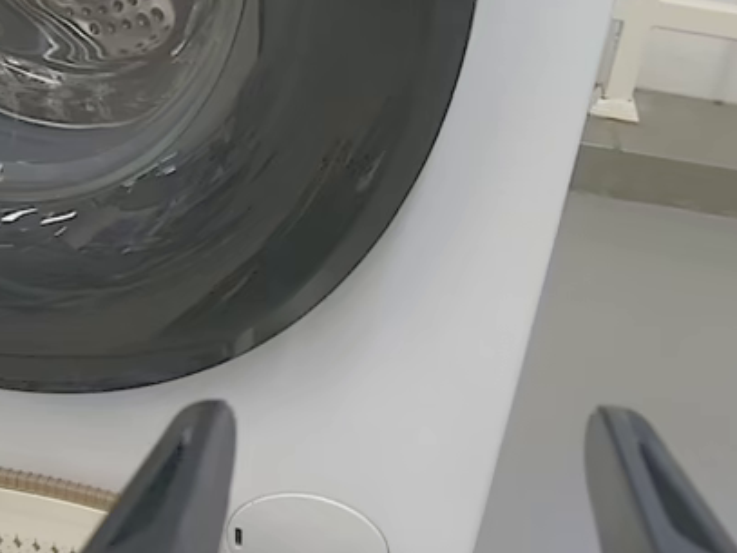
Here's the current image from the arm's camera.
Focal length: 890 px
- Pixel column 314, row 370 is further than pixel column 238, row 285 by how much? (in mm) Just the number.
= 78
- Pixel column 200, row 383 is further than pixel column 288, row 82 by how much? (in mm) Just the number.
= 137
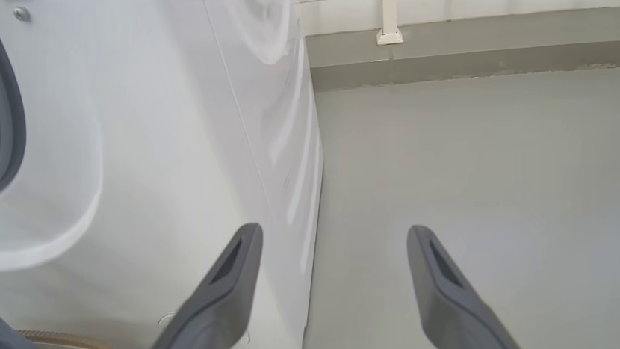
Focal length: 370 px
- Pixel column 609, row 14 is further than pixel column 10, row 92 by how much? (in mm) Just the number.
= 749
